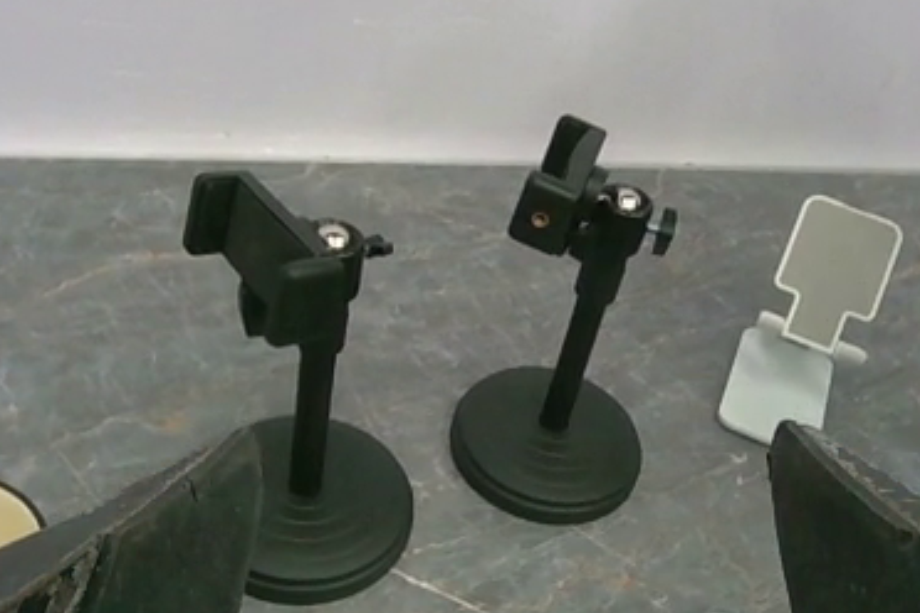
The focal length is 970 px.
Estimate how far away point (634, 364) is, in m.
0.65
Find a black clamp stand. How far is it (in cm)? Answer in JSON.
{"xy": [340, 495], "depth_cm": 48.9}
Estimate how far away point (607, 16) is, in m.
0.78
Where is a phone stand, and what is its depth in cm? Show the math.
Location: (839, 260)
Edge pixels: (760, 441), (865, 214)
Apparent span = √((865 - 760)² + (441 - 214)²) = 250 px
Real span ≈ 15.8 cm
Distance from the camera = focal length × real span / apparent span = 970 × 15.8 / 250 = 61.3 cm
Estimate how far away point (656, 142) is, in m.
0.88
